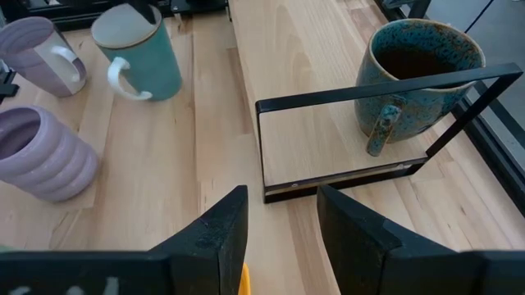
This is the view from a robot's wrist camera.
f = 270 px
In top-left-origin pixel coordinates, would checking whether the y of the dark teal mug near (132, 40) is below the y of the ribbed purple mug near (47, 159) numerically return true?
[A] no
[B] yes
B
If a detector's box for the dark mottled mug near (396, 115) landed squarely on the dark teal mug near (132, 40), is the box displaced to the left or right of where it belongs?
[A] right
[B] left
B
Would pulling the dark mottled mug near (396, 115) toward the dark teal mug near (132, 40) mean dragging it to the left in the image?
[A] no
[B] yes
B
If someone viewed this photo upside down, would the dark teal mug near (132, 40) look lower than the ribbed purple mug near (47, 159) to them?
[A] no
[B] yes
B
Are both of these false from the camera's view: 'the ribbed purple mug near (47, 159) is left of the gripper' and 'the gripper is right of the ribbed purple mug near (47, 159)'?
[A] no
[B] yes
A
